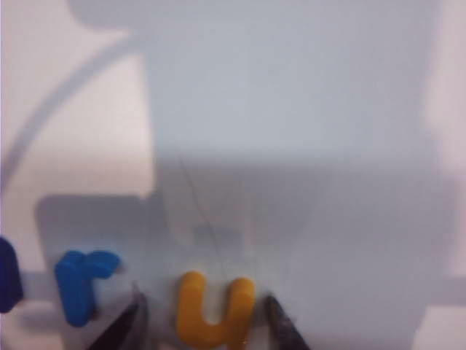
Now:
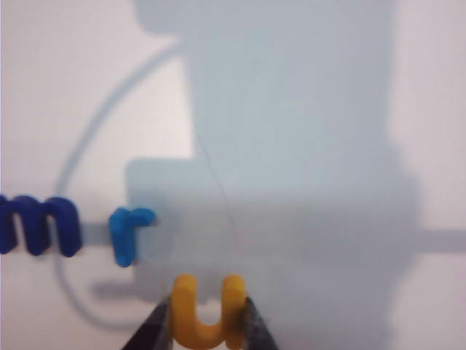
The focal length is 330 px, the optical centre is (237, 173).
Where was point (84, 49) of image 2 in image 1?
[11, 35]
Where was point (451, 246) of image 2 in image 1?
out of view
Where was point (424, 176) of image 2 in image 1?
out of view
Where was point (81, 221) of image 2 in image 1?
[22, 269]
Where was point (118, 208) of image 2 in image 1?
[68, 252]
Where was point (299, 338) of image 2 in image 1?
out of view
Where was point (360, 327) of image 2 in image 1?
out of view
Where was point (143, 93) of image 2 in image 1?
[99, 101]
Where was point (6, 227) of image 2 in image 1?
out of view
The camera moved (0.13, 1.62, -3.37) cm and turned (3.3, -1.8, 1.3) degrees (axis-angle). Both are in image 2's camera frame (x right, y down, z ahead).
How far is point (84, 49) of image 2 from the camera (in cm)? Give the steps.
In image 1: (11, 35)
Lens distortion: small
Corrected for the turn = (11, 35) rotated by (-3.3, 1.8, -1.3) degrees = (28, 64)
Disparity in x = 28 - 84 = -56 px
Pixels from centre = 28 - 237 = -209 px
Depth = (focal length * move right - pixels from centre * move ahead) / disparity = (330 * 0.13 - (-209) * (-3.37)) / (-56) = (42.9 - 704.33) / (-56) = -661.43 / (-56) = 11.8 cm
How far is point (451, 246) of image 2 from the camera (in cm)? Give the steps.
In image 1: out of view, so can't triangulate
Depth: about 13.3 cm
